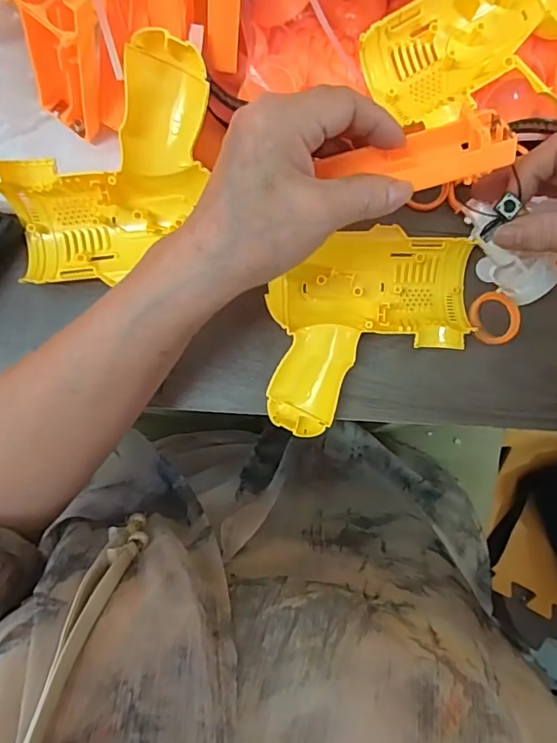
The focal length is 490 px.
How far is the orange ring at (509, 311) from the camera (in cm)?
33.4
